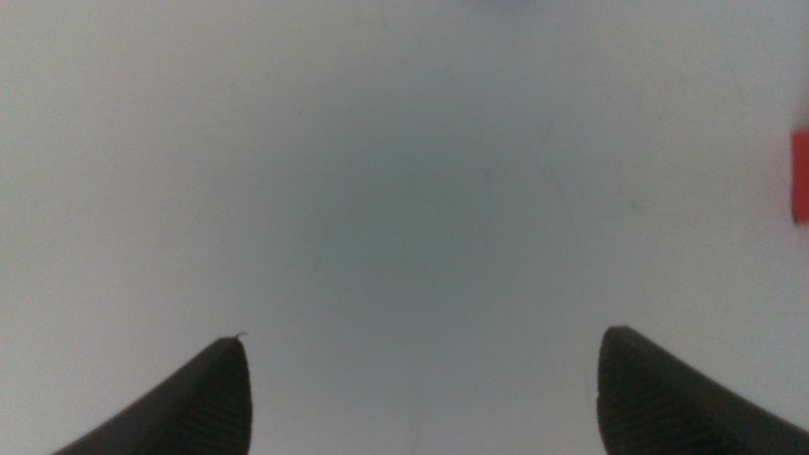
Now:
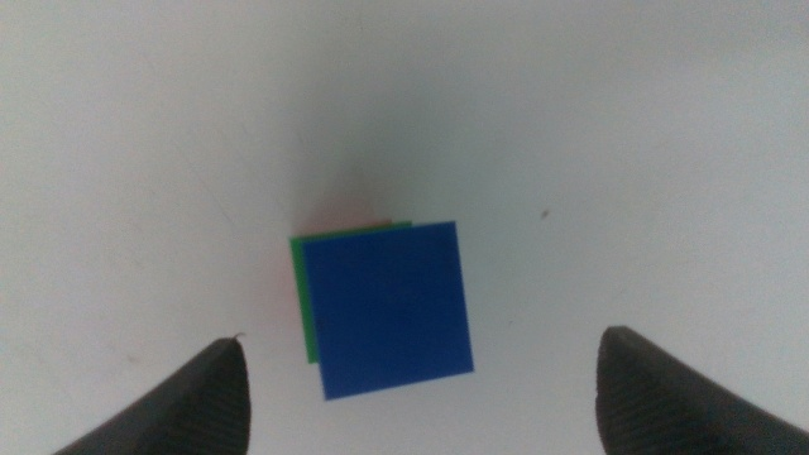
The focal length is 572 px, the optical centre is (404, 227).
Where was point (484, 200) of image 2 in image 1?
out of view
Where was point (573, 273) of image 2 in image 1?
out of view
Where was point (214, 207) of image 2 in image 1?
[741, 108]
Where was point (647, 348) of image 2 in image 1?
on the gripper
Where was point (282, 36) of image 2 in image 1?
out of view
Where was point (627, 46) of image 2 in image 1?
out of view
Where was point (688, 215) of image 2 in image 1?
out of view
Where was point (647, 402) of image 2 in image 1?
on the gripper
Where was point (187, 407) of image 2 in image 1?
on the gripper
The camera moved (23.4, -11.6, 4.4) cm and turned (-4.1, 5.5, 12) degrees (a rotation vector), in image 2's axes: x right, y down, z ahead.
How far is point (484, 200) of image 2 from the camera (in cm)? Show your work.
Match in image 1: out of view, so can't triangulate
Estimated depth ≈ 31.7 cm
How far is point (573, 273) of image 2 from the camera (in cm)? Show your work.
Match in image 1: out of view, so can't triangulate
Estimated depth ≈ 32.7 cm
